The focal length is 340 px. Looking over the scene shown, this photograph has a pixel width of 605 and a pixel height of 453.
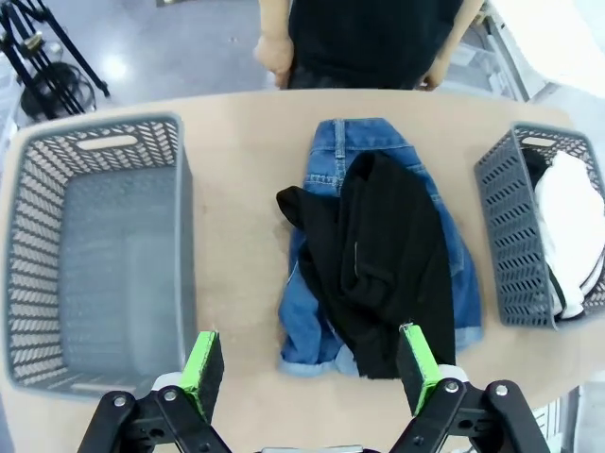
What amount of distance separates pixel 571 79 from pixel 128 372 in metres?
1.177

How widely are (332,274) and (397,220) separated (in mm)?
100

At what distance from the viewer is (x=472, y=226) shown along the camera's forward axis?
49.5 centimetres

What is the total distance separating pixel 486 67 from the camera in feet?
5.729

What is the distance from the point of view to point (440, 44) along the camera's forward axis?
2.070 feet

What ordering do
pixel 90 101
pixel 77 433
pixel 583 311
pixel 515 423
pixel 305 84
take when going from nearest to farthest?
pixel 515 423 < pixel 77 433 < pixel 583 311 < pixel 305 84 < pixel 90 101

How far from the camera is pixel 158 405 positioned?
3.48 inches

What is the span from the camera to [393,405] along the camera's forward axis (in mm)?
414

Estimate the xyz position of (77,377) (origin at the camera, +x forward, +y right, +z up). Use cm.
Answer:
(33.4, -28.1, -18.6)

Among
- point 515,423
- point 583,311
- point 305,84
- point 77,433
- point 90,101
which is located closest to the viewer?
point 515,423

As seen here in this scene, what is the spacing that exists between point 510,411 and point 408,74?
0.715 metres

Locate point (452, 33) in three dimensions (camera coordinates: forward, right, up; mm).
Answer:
(631, 339, 441)

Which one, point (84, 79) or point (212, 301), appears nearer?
point (212, 301)

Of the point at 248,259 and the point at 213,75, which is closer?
the point at 248,259

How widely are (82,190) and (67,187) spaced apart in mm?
30

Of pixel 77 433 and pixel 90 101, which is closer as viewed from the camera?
pixel 77 433

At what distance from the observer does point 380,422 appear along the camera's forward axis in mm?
406

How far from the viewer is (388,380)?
0.422m

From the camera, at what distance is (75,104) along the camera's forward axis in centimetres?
104.6

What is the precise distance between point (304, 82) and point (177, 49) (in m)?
1.220

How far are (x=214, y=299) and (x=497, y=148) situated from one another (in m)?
0.461

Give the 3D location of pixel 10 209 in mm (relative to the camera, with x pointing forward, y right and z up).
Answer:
(292, -337, 23)

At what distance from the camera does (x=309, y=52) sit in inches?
24.29
